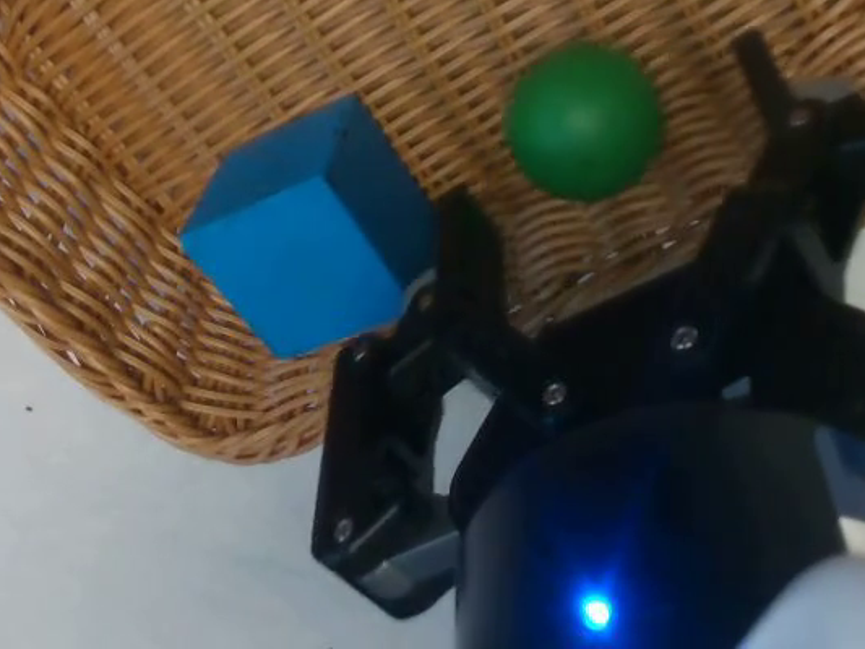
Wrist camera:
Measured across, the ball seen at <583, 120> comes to 1.7 inches.
